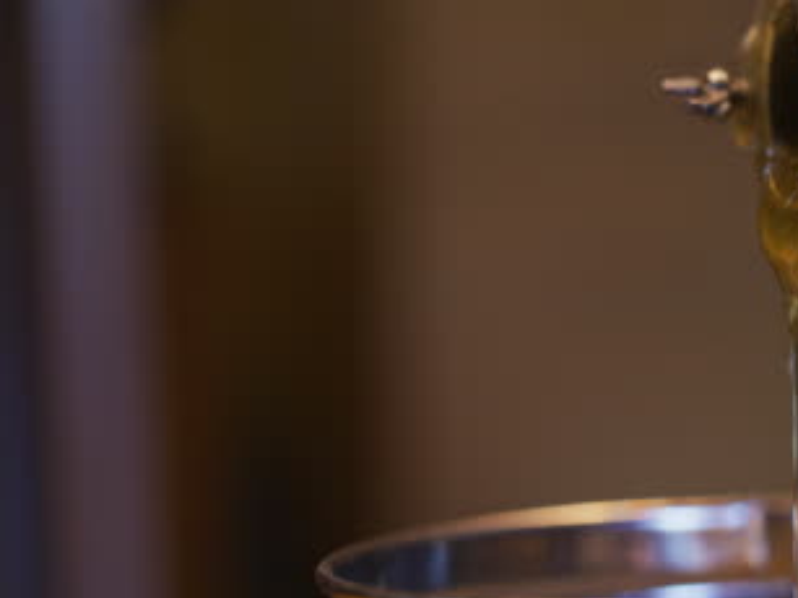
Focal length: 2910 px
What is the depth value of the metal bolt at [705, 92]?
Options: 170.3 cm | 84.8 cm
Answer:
84.8 cm
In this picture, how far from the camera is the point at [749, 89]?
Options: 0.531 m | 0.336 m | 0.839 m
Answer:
0.839 m
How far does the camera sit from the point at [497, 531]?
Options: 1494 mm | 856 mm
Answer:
856 mm
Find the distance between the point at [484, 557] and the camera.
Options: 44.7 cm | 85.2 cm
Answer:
85.2 cm
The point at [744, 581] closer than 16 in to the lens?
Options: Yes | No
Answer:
No
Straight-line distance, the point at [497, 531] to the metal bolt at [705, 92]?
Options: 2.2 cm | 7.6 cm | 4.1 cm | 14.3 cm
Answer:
14.3 cm
